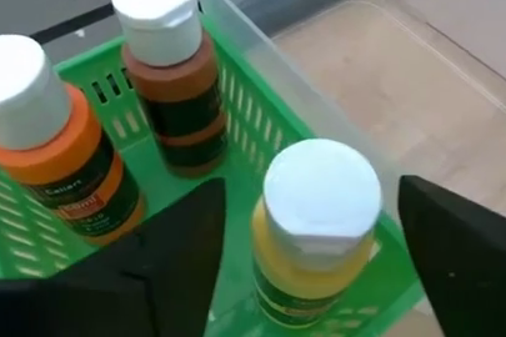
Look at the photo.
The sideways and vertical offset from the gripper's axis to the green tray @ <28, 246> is 10.0 cm left and 4.0 cm down.
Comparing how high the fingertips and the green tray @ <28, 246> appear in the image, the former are higher.
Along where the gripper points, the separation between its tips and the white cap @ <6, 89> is 0.7 cm.
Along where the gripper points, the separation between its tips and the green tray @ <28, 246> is 2.6 cm.
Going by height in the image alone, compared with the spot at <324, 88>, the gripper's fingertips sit lower.
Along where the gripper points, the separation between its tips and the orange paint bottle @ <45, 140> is 1.5 cm.
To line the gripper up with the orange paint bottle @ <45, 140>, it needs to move 7.8 cm left.
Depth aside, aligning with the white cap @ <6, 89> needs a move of 8.1 cm left and 2.6 cm up.
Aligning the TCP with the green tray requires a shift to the left.
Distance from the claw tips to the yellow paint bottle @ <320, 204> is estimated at 2.0 cm.
